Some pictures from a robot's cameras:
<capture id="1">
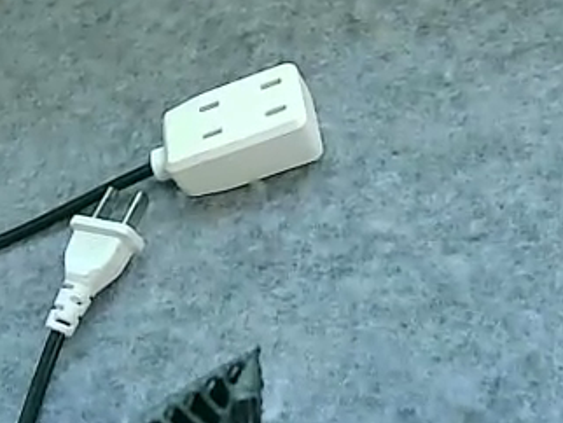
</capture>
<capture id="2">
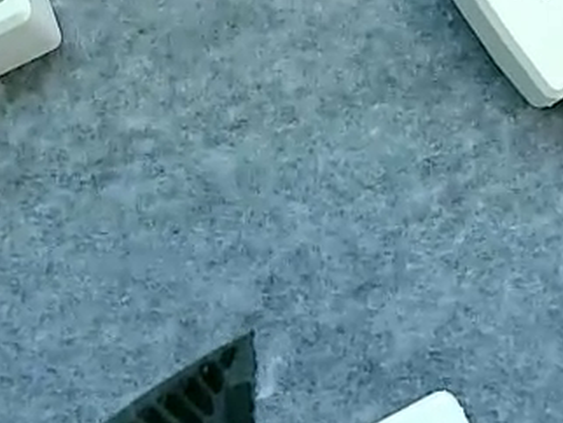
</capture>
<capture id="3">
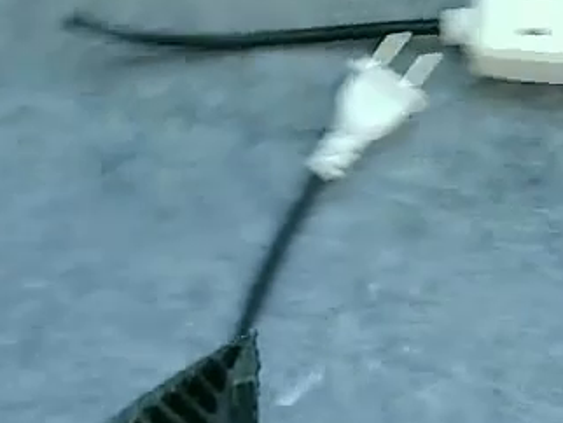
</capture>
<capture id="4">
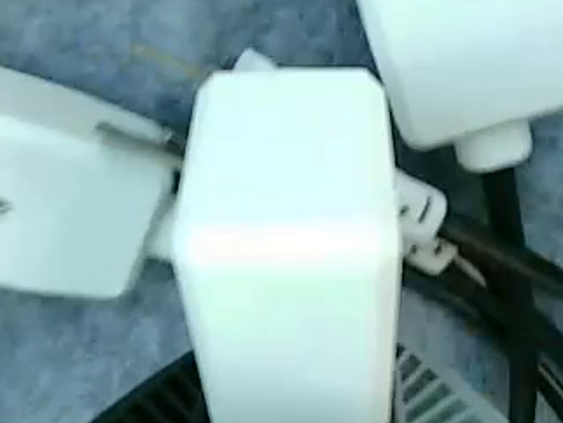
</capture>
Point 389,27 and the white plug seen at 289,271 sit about 4.1cm from each other.
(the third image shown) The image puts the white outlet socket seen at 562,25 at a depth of 23.6cm.
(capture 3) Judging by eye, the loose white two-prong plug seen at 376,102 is 25.5cm from the camera.
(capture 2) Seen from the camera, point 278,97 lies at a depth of 21.5cm.
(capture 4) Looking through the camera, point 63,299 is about 14.8cm away.
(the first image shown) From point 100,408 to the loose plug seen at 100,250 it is 4.9cm.
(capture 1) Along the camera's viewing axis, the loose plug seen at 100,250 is 24.5cm out.
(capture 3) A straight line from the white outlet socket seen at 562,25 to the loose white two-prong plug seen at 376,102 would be 5.9cm long.
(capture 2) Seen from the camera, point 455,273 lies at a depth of 19.5cm.
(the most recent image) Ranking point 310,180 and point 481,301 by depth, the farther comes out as point 481,301.
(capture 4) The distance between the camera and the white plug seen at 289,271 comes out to 8.3cm.
